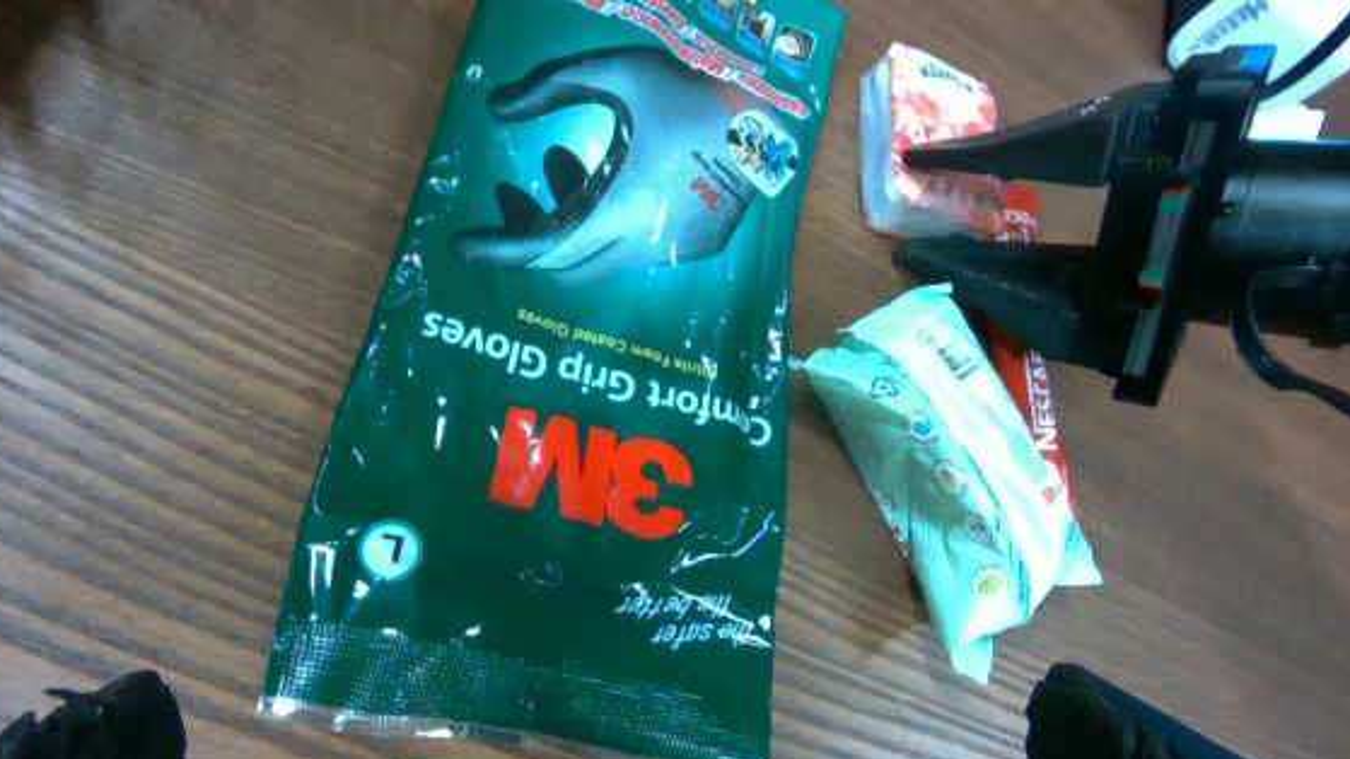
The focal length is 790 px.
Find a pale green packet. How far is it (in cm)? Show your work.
Location: (955, 472)
Endpoints: (877, 313), (1029, 618)
Apparent span = √((1029 - 877)² + (618 - 313)²) = 341 px
Real span ≈ 11.1 cm
Depth = focal length × real span / apparent span = 790 × 11.1 / 341 = 25.7 cm
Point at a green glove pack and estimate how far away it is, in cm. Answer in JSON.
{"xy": [532, 595], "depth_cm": 21.4}
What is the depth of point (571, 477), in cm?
22.4
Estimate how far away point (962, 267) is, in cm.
29.4
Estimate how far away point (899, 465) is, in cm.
26.0
